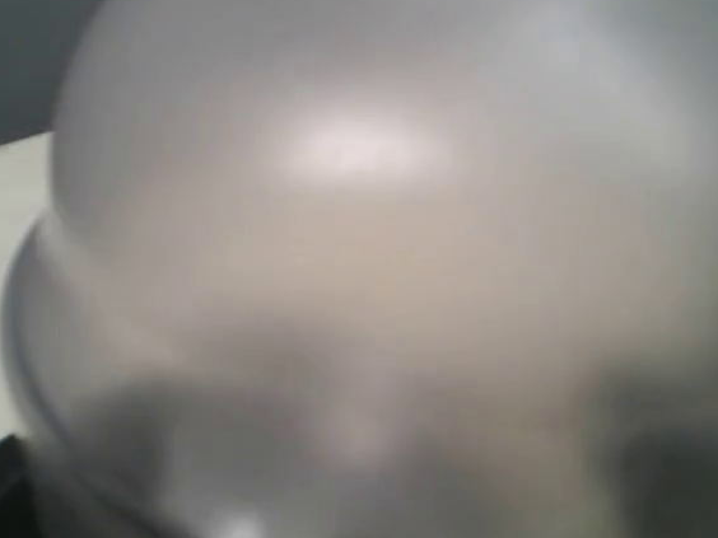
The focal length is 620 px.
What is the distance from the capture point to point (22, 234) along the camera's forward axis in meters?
0.458

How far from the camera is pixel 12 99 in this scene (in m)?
0.848

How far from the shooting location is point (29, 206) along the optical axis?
0.481 meters

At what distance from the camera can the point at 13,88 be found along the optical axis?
0.840 metres

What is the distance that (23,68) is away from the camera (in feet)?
2.732

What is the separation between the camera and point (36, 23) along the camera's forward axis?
81.0cm
